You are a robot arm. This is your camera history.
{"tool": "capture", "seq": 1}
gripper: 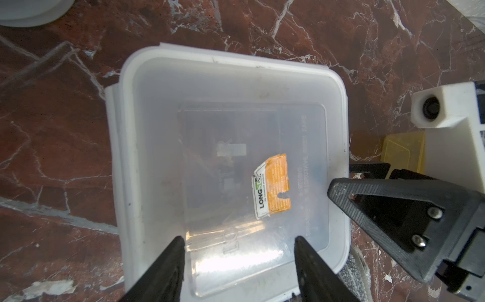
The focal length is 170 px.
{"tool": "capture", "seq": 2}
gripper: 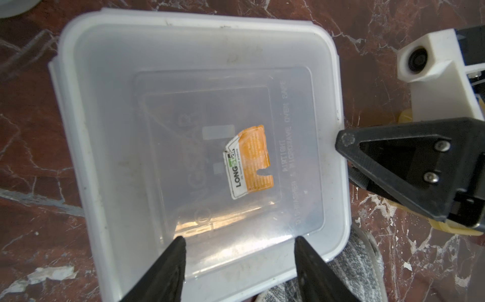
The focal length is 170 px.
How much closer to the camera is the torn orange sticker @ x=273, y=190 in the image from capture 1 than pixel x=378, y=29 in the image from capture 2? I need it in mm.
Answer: 107 mm
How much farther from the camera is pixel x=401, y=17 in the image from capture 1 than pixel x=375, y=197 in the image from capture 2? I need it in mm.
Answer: 49 mm
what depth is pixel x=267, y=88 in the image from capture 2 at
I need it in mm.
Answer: 140 mm
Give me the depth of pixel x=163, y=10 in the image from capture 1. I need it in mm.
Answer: 166 mm
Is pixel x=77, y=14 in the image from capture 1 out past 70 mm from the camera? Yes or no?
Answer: yes
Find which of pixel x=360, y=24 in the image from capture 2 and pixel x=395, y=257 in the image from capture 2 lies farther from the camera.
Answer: pixel x=395, y=257 in the image from capture 2
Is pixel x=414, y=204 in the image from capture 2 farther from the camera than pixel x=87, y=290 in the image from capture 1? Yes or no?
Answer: no
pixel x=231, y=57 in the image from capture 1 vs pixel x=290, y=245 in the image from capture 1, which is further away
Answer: pixel x=290, y=245 in the image from capture 1
